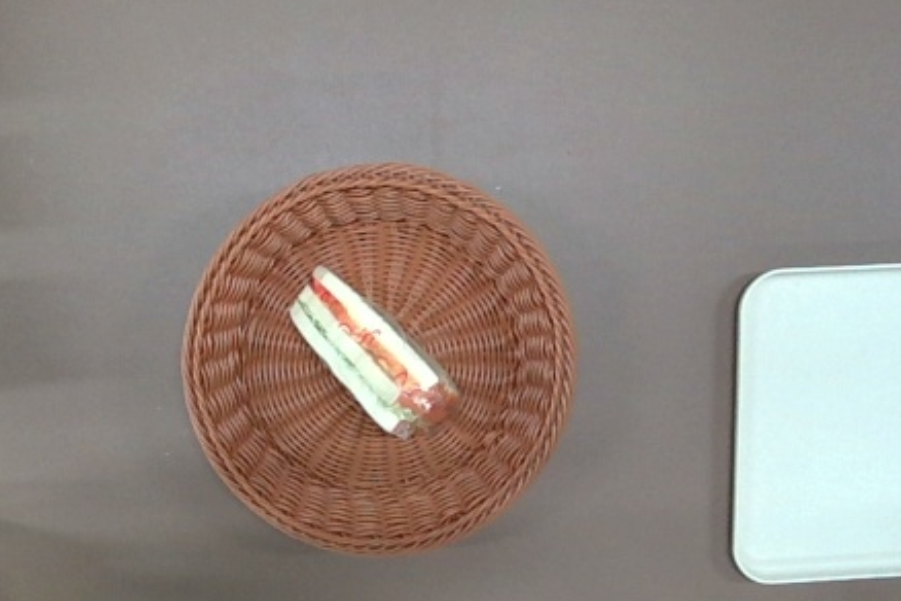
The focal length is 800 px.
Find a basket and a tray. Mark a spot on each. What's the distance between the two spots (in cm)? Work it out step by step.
Basket: pixel (243, 427), depth ≈ 59.4 cm
Tray: pixel (881, 422), depth ≈ 63.4 cm
Difference in the image plane ≈ 50.3 cm
Depth difference = 63.4 - 59.4 = 4.0 cm
Distance = √(difference in the image plane² + depth difference²) = √(50.3² + 4.0²) = 50.5 cm
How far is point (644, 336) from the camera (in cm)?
62.4
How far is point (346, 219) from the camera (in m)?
0.582
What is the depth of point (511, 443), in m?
0.594
